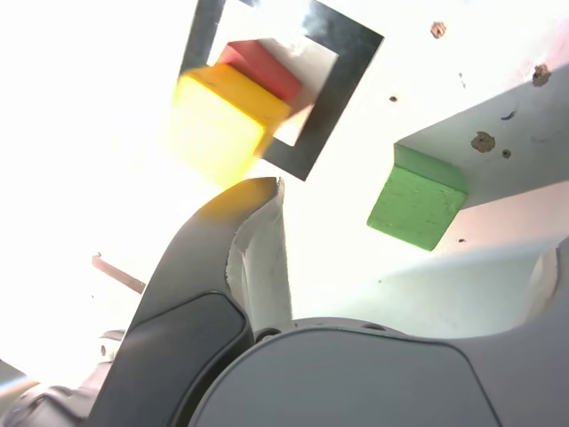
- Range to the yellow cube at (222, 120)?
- 5.6 in
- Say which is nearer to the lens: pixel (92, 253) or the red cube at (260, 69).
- the red cube at (260, 69)
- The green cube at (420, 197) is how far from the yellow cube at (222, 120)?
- 4.2 in
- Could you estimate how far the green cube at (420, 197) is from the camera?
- 7.0 in
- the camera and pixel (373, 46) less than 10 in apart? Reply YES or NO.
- YES
